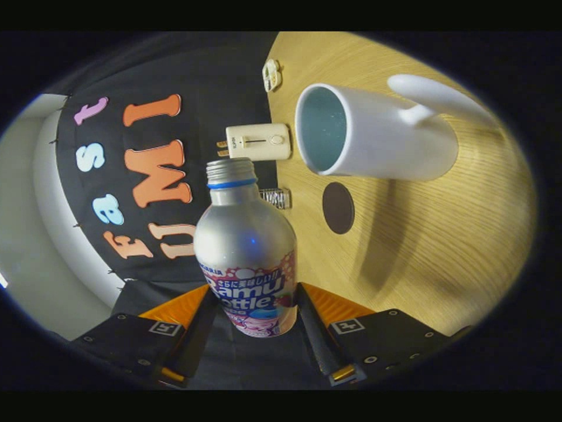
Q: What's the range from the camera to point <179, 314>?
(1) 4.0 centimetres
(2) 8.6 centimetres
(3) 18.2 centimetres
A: 2
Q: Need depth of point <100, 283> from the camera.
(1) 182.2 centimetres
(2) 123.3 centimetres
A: 2
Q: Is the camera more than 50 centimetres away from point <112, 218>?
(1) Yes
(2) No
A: 1
